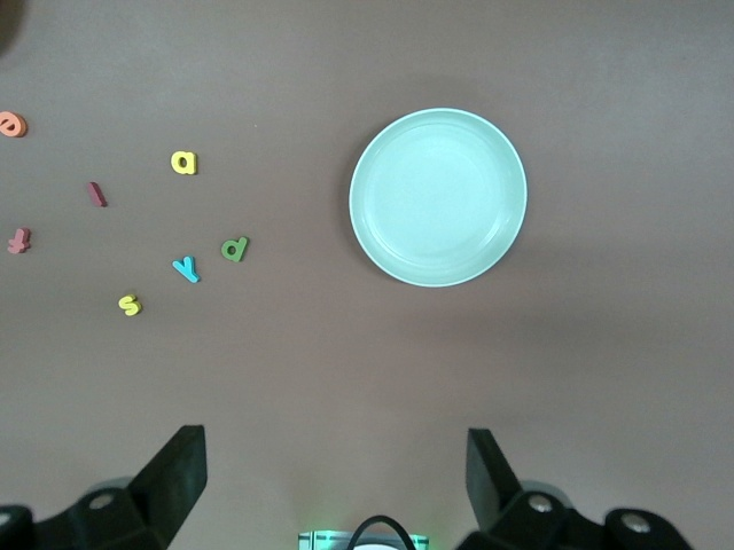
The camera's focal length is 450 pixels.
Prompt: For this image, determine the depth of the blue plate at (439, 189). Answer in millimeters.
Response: Approximately 511 millimeters.

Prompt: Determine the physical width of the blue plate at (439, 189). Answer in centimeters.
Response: Approximately 19.6 centimeters.

